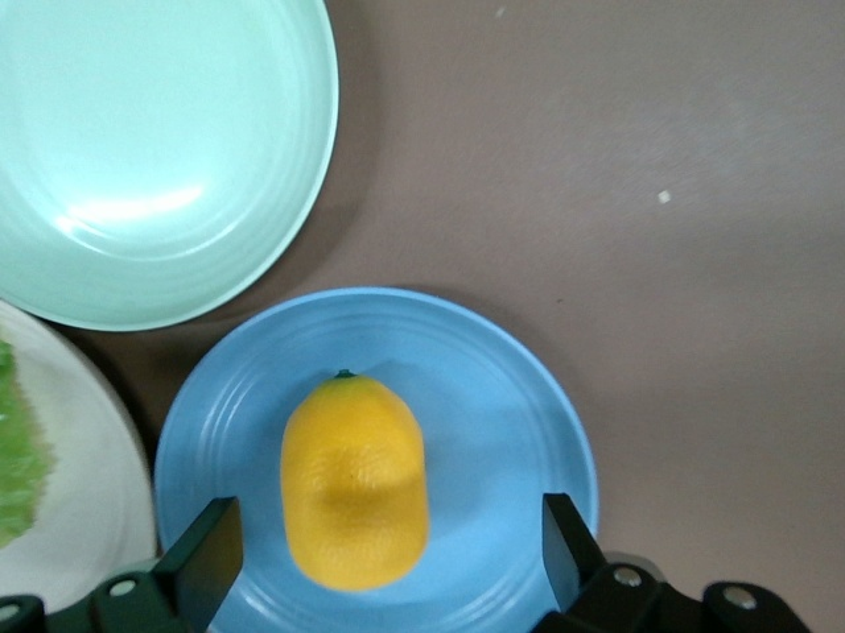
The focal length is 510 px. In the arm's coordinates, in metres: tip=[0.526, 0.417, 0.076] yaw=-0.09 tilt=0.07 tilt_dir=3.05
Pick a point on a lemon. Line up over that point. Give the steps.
Lemon: at (353, 460)
Spot straight below the gripper: (401, 471)
Gap right in the picture ≈ -0.018 m
Gap up in the picture ≈ 0.005 m
Picture right, in the arm's axes = (cos(yaw), sin(yaw)) = (cos(-0.09), sin(-0.09)) = (0.996, -0.090)
Picture up, in the arm's axes = (-sin(yaw), cos(yaw)) = (0.090, 0.996)
Move = gap right × picture right + gap up × picture up = -0.018 × (0.996, -0.090) + 0.005 × (0.090, 0.996) = (-0.017, 0.007) m
Target = tip + move = (0.526, 0.417) + (-0.017, 0.007) = (0.509, 0.424) m
Length of the move = √((-0.017)² + 0.007²) = 0.018 m
Lined up before moving (within 0.02 m)? 0.018 < 0.02, so yes
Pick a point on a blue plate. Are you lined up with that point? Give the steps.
Blue plate: at (506, 442)
Spot straight below the gripper: (401, 471)
Gap right in the picture ≈ 0.043 m
Gap up in the picture ≈ -0.005 m (measured parallel to the ground, though from here the point appears above the landing spot)
Picture right, in the arm's axes = (cos(yaw), sin(yaw)) = (cos(-0.09), sin(-0.09)) = (0.996, -0.090)
Picture up, in the arm's axes = (-sin(yaw), cos(yaw)) = (0.090, 0.996)
Move = gap right × picture right + gap up × picture up = 0.043 × (0.996, -0.090) + (-0.005) × (0.090, 0.996) = (0.042, -0.009) m
Target = tip + move = (0.526, 0.417) + (0.042, -0.009) = (0.568, 0.408) m
Length of the move = √(0.042² + (-0.009)²) = 0.043 m
Lined up (within 0.02 m)? 0.043 ≥ 0.02, so no
